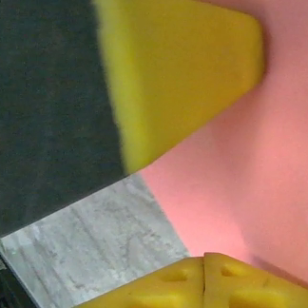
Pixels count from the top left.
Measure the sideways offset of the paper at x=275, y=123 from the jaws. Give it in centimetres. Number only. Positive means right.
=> +1.7
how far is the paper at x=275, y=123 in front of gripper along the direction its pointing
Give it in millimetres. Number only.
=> 14
